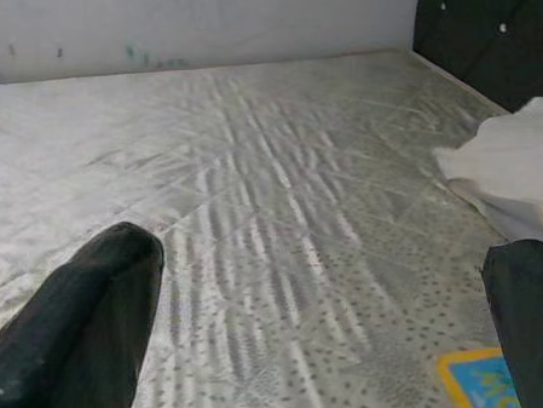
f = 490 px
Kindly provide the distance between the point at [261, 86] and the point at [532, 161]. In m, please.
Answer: 0.781 metres or so.
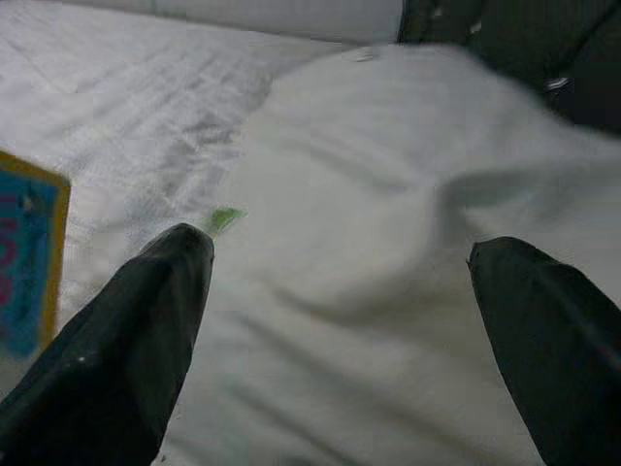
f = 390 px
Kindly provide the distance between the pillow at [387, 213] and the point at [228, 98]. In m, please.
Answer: 0.642 metres or so.
